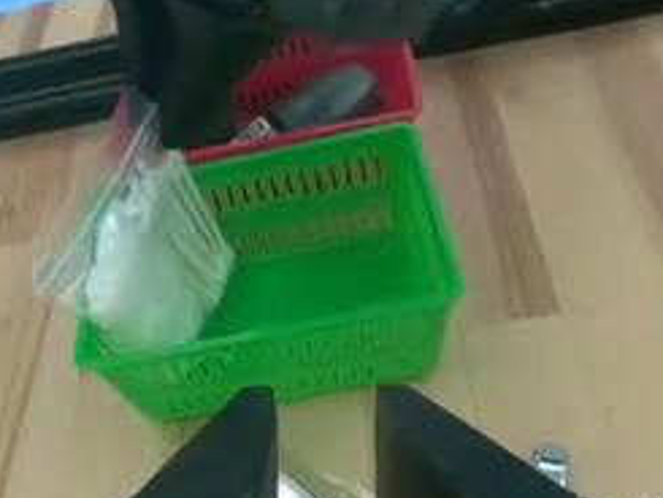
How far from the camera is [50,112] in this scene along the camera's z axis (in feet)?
1.816

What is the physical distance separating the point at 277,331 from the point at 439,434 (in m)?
0.241

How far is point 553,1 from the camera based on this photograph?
0.523 metres

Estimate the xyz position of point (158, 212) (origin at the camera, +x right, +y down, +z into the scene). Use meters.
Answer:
(-0.077, -0.016, 0.381)

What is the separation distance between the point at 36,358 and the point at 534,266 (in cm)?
23.9

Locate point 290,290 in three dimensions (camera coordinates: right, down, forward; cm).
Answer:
(-2.0, 2.0, 41.9)

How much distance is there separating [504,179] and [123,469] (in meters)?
0.232

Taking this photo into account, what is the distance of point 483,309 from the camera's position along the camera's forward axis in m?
0.390

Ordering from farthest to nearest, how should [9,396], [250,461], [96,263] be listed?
[9,396]
[96,263]
[250,461]

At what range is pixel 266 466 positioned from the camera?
0.081 metres

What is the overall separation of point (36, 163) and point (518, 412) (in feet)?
1.117

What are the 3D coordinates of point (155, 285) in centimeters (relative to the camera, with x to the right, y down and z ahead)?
(-7.5, 1.6, 36.8)

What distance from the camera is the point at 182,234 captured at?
39.5 cm

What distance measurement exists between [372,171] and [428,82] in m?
0.131

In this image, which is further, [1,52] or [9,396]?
[1,52]

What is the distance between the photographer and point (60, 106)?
55.2 cm

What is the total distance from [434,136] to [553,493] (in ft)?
1.366

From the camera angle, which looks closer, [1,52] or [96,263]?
[96,263]

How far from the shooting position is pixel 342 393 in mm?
370

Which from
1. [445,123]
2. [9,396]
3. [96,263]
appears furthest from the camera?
[445,123]

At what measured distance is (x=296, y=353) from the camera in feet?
1.122

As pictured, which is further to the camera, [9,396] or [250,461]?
[9,396]

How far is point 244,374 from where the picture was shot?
0.349m
